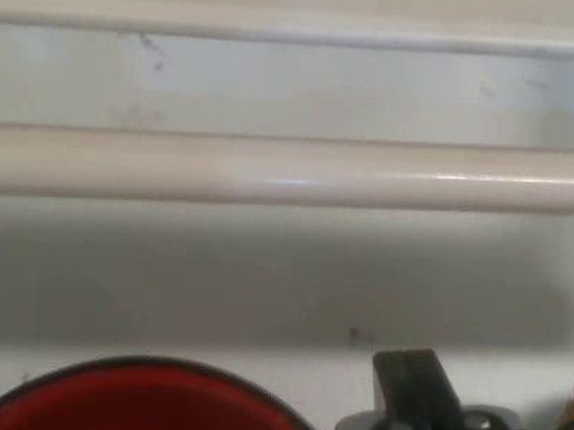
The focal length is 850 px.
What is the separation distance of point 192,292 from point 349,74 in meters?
0.129

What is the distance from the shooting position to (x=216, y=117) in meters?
0.378

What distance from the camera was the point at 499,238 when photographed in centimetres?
38.2

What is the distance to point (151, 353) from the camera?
334 millimetres

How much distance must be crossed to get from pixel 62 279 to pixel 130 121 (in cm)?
7.7

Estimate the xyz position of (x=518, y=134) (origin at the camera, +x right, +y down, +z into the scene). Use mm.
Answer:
(107, -37, 404)

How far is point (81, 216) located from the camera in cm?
34.9

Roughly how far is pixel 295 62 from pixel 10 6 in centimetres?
19.7

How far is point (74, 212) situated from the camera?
0.349 m

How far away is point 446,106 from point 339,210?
7.6 cm

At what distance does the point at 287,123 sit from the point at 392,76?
0.189 ft

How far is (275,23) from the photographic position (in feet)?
0.740

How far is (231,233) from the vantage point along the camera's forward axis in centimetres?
35.9

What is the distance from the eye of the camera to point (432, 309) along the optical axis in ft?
1.193

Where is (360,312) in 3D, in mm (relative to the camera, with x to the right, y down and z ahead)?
(31, 41, 357)

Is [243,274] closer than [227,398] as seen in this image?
No

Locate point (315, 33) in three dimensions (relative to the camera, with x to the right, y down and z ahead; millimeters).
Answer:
(7, -48, 228)

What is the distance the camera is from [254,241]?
0.360m

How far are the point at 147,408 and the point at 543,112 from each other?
0.236 metres
